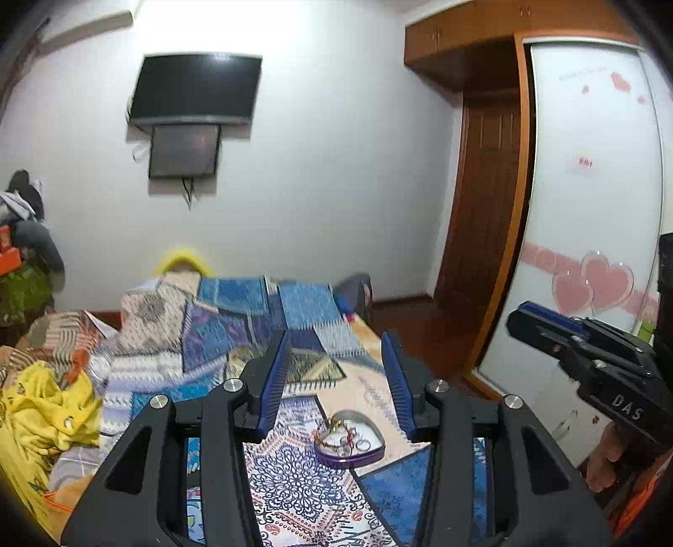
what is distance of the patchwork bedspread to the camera 570 mm
